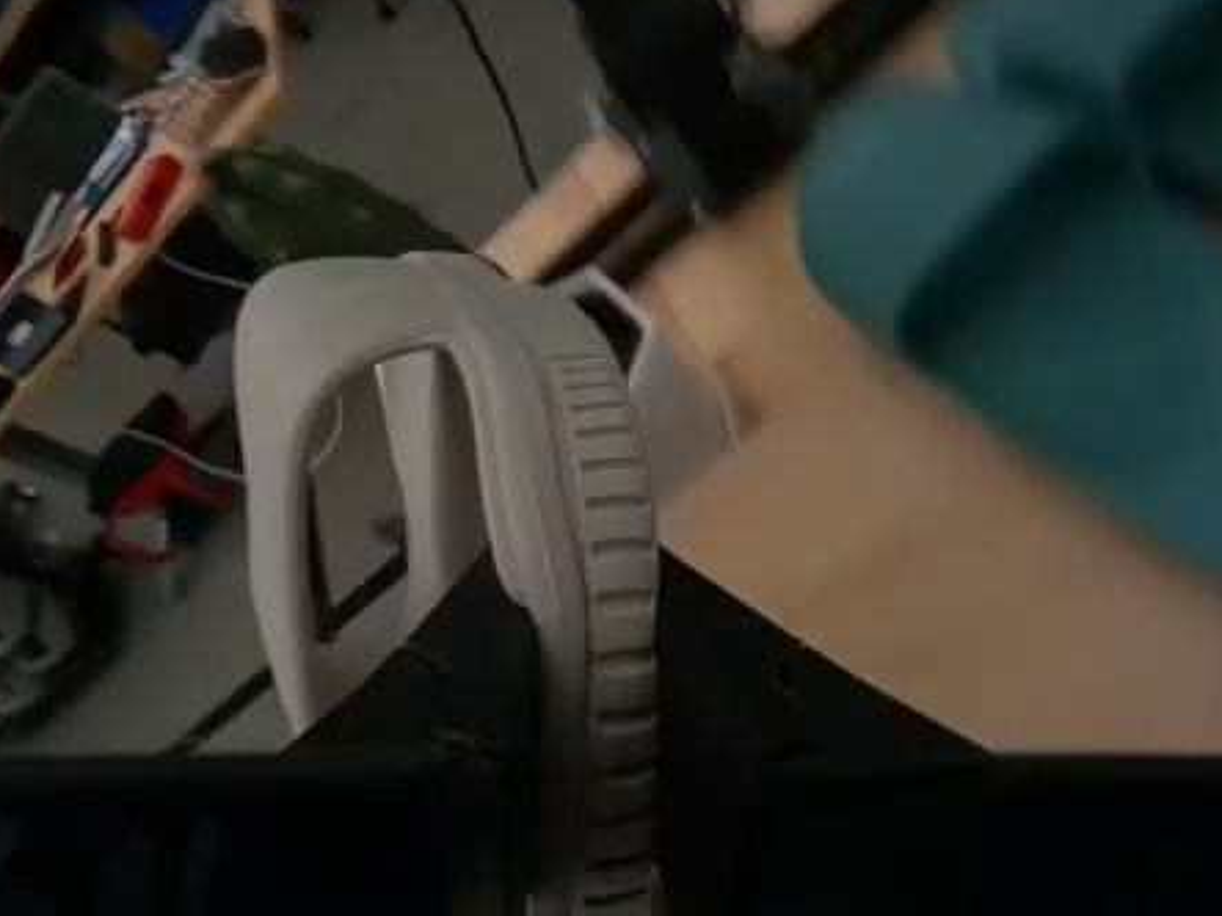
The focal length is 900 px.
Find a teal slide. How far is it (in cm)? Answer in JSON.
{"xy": [1154, 360], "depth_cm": 28.5}
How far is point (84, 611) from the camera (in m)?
3.35
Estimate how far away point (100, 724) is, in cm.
304.5
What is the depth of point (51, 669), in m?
3.23
